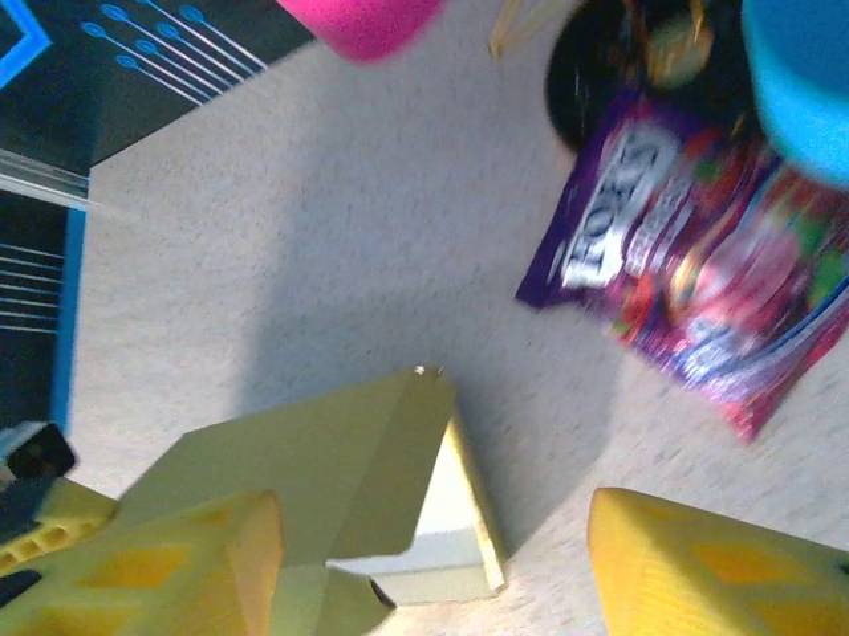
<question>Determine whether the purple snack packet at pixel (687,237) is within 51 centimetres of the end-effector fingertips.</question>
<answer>yes</answer>
